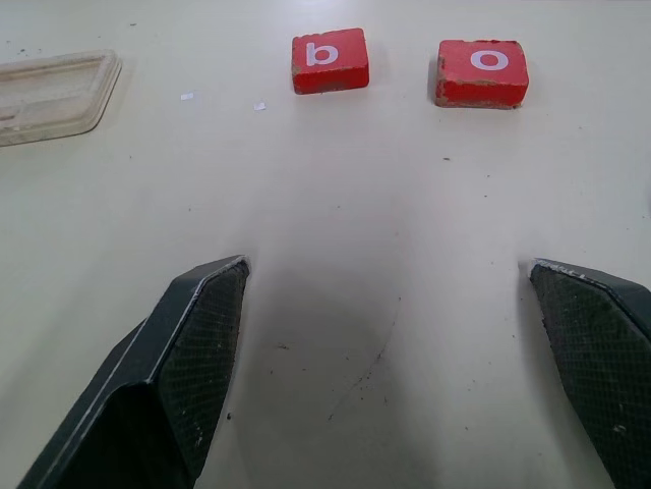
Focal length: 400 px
Q: Does the gap between the lens and the spot at pixel x=54, y=318 exceed 6 cm?
A: yes
Q: Does the gap between the lens and the spot at pixel x=114, y=257 exceed 8 cm?
A: yes
Q: Does the gap between the lens and the spot at pixel x=312, y=256 exceed 9 cm?
A: yes
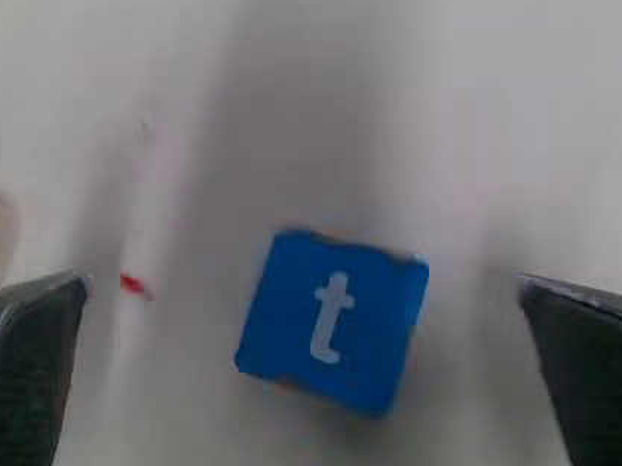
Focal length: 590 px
Q: Does the gap between the lens and the spot at pixel x=449, y=447 exceed 6 cm?
A: yes
Q: Does the gap between the lens and the spot at pixel x=244, y=462 exceed 6 cm?
A: yes
Q: Does the gap between the lens and the spot at pixel x=367, y=256 exceed 20 cm?
A: no
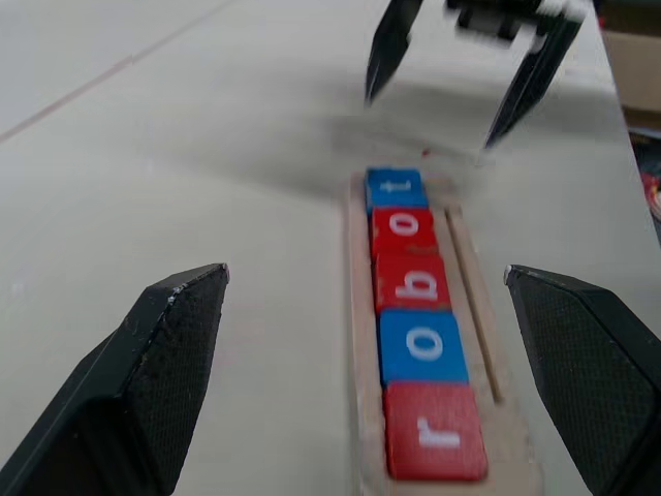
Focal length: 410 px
Q: Does the gap between the lens and the spot at pixel x=322, y=306 exceed 41 cm?
A: no
Q: Does the gap between the lens and the spot at pixel x=402, y=162 exceed 10 cm?
A: yes
Q: Does the gap between the lens and the spot at pixel x=206, y=276 exceed 6 cm?
A: yes
